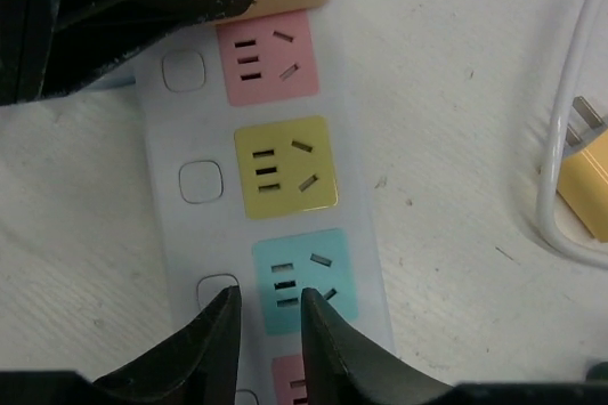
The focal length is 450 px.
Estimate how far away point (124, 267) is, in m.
0.188
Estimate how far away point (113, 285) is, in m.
0.188
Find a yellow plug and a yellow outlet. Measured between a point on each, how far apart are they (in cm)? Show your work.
Yellow plug: pixel (596, 175), depth ~ 17.4 cm
Yellow outlet: pixel (285, 158), depth ~ 16.0 cm
Offset across the image ~ 12.2 cm
Depth offset = 17.4 - 16.0 = 1.4 cm
Distance = sqrt(offset across the image**2 + depth offset**2) = sqrt(12.2**2 + 1.4**2) = 12.3 cm
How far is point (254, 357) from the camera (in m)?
0.156
